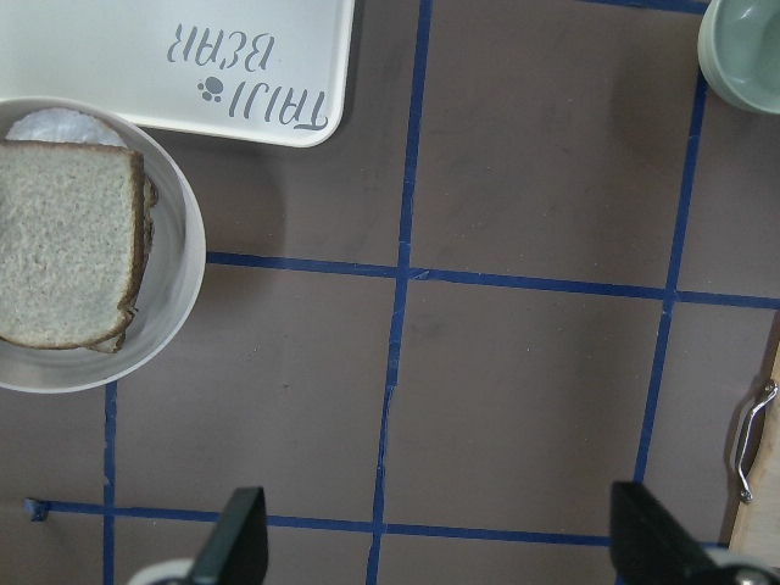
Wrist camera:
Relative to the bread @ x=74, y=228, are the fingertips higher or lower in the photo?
lower
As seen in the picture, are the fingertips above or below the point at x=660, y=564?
above
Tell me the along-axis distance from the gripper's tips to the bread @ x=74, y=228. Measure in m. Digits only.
0.209
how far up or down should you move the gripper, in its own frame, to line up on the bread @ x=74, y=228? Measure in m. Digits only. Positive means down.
-0.076
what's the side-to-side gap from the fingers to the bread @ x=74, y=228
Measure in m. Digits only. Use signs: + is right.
-0.214
